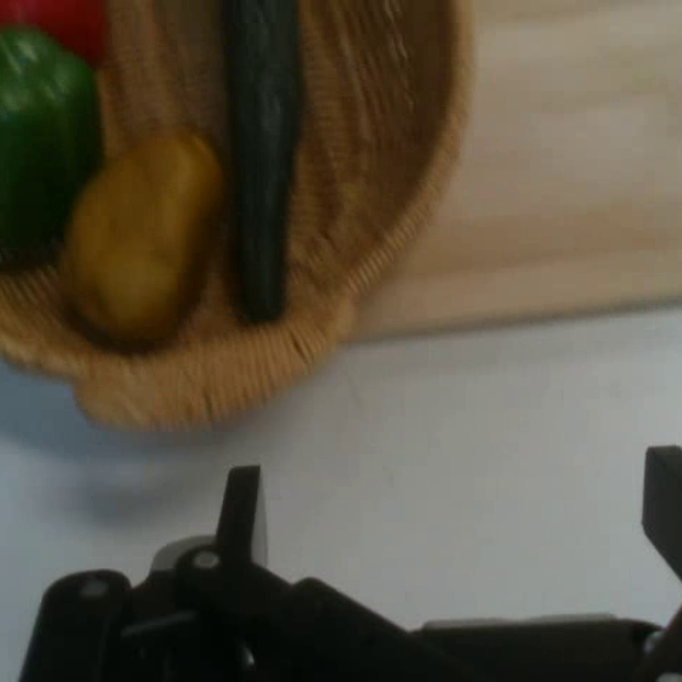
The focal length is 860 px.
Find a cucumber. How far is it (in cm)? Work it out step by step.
Pixel: (260, 27)
Edges: (234, 161), (294, 158)
Size in pixels = sqrt((294 - 234)**2 + (161 - 158)**2) = 60 px
True size ~ 2.8 cm
Distance = focal length * true size / size in pixels = 860 * 2.8 / 60 = 40.1 cm
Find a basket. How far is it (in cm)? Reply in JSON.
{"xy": [387, 63], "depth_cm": 40.6}
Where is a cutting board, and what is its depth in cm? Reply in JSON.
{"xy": [596, 198], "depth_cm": 42.8}
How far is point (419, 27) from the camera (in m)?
0.390
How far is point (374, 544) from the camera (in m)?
0.386
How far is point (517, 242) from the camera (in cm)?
42.6
